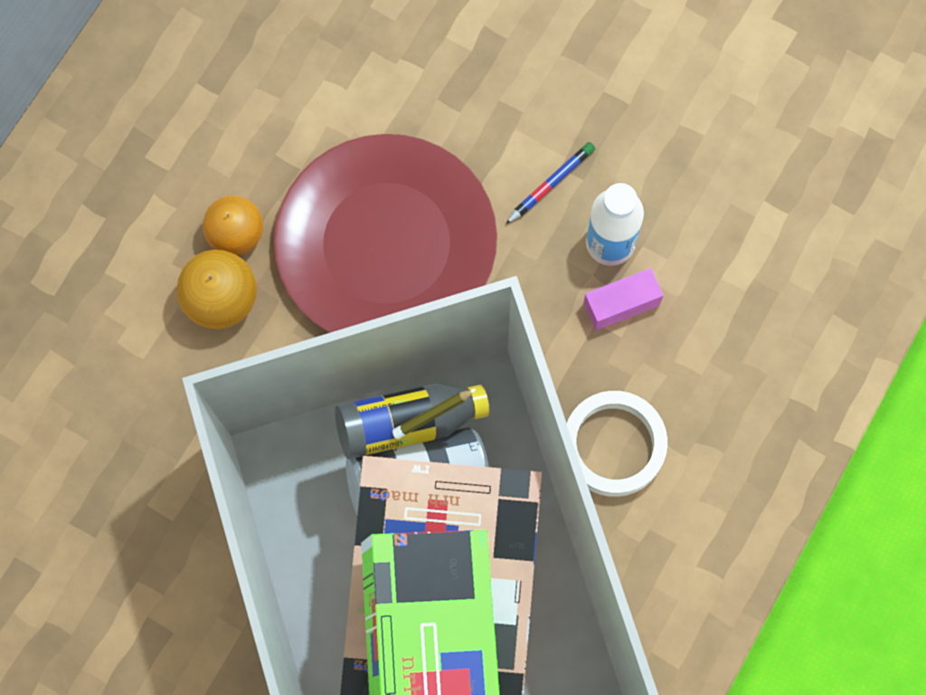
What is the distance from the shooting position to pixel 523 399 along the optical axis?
1606 millimetres

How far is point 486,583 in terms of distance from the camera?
135.3 centimetres

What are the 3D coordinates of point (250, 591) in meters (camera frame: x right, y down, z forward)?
(-0.175, 0.201, 1.347)

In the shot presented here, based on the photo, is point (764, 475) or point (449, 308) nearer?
point (449, 308)

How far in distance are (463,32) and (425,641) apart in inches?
27.05

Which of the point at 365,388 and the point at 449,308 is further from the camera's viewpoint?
the point at 365,388

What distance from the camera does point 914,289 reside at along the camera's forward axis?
5.359 ft

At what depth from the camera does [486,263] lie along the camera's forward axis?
1.628 m

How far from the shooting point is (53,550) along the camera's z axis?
1577 mm

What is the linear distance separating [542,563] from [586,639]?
8.3 cm

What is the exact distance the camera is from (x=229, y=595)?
1.564 metres

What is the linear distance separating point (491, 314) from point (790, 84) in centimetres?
45.2

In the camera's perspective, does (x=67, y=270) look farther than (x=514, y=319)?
Yes

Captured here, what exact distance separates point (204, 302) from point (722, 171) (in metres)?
0.541

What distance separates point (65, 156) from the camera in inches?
66.22

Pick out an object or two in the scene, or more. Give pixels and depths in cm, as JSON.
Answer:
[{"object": "pencil", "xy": [431, 414], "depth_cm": 143.8}, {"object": "marker", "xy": [552, 181], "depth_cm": 165.6}]

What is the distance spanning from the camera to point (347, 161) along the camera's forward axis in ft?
5.452

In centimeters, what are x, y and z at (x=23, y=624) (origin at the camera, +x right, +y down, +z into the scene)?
(-42.1, 26.5, 155.9)
